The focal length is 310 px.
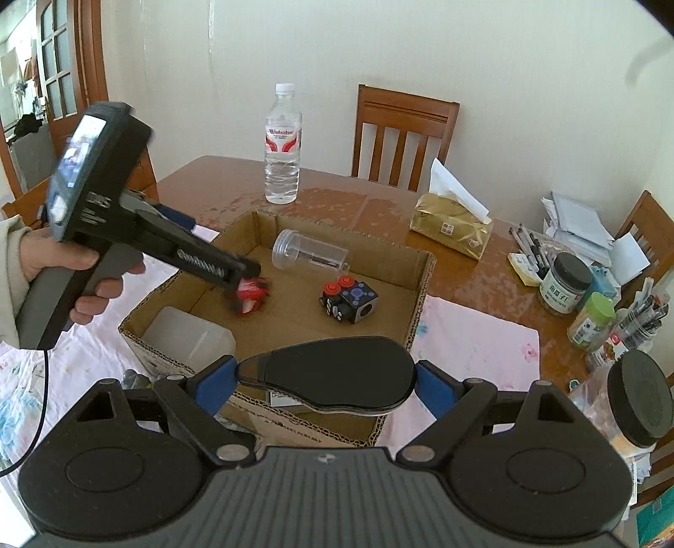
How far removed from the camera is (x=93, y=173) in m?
0.124

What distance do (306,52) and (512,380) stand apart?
130.0 centimetres

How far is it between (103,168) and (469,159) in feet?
4.153

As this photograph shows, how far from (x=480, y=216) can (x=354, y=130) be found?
0.947 meters

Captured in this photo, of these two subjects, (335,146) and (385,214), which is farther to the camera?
(335,146)

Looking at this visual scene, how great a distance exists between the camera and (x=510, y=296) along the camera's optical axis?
0.421m

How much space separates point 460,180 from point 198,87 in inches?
51.55

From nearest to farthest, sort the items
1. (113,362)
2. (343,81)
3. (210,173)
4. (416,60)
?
1. (113,362)
2. (210,173)
3. (416,60)
4. (343,81)

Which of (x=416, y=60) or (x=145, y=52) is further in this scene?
(x=145, y=52)

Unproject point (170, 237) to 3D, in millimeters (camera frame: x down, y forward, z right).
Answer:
(-32, 175, -96)

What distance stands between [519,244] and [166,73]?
5.733 feet

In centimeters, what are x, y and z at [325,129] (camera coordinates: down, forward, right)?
(-68.1, 121.4, -0.2)

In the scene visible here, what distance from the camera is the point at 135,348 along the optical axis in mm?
254

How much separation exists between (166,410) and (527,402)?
100 millimetres

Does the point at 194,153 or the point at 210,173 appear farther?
the point at 194,153

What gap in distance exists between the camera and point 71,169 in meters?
0.128

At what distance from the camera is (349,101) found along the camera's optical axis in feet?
3.608

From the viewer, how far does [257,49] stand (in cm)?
103.2

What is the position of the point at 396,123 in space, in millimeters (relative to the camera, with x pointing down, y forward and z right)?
(-625, 1046, 265)

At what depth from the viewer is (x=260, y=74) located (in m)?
1.112

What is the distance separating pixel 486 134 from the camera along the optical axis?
38.93 inches

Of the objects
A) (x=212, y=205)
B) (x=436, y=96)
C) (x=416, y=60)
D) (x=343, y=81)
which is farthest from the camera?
(x=343, y=81)

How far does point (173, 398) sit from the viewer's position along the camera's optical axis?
0.077 m
